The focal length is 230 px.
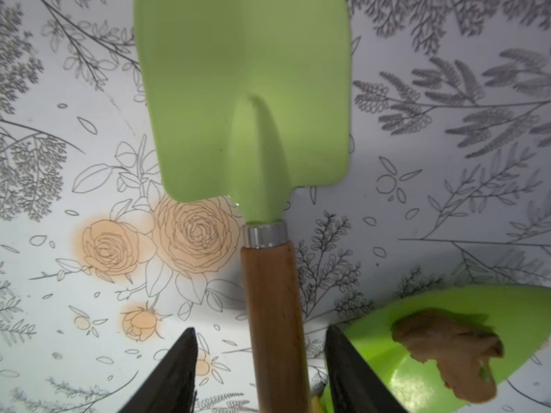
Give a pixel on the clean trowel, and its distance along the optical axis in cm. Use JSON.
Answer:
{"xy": [247, 89], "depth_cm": 8.3}

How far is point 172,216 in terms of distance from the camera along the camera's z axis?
0.325ft

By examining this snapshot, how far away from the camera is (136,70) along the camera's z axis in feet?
0.278

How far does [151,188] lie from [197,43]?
0.181 ft

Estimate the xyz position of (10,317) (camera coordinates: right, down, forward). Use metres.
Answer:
(-0.134, 0.052, 0.107)

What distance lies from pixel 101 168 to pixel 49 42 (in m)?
0.045

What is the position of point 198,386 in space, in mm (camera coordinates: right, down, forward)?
(-42, 91, 122)

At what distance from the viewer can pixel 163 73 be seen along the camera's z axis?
80 millimetres

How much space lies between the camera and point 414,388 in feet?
0.398

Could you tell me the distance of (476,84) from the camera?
0.306 ft

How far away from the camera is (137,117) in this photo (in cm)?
8.9

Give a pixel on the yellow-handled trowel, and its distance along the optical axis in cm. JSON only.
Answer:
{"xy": [516, 308], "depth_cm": 10.1}

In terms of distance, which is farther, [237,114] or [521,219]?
[521,219]

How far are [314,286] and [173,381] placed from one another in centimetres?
6.7

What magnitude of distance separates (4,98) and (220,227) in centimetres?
9.8

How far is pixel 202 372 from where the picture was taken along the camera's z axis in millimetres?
120

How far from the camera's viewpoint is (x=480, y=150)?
0.099 meters

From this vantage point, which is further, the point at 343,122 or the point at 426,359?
the point at 426,359
